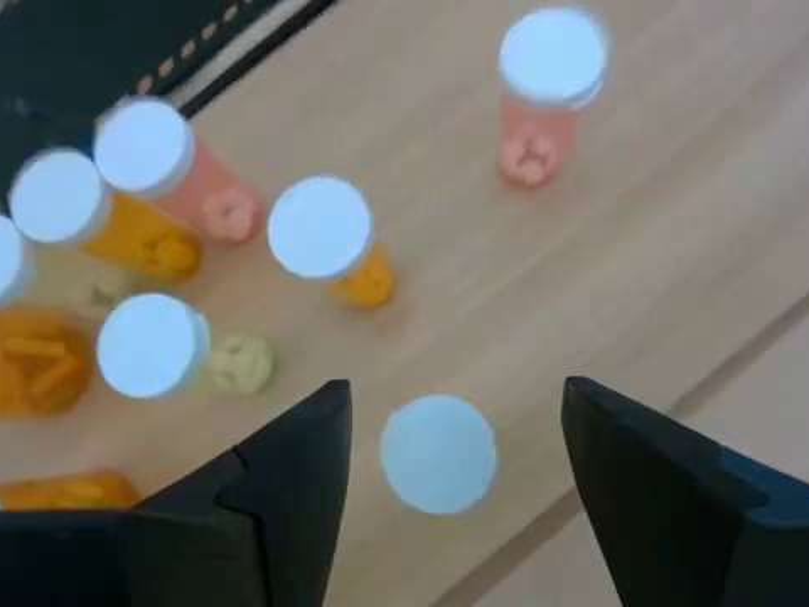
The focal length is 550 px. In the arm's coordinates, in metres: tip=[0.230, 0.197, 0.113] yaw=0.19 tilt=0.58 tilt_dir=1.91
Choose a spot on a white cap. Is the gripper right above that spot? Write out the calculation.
White cap: pixel (321, 228)
Going straight down, the gripper lands at: (461, 415)
Error right in the picture ≈ -0.033 m
Error up in the picture ≈ 0.044 m
Picture right, in the arm's axes = (cos(yaw), sin(yaw)) = (cos(0.19), sin(0.19)) = (0.982, 0.189)
Picture up, in the arm's axes = (-sin(yaw), cos(yaw)) = (-0.189, 0.982)
Move = error right × picture right + error up × picture up = -0.033 × (0.982, 0.189) + 0.044 × (-0.189, 0.982) = (-0.041, 0.037) m
New position = tip + move = (0.230, 0.197) + (-0.041, 0.037) = (0.189, 0.234) m
Distance to move = √((-0.041)² + 0.037²) = 0.055 m
Lined up (within 0.02 m)? 0.055 ≥ 0.02, so no
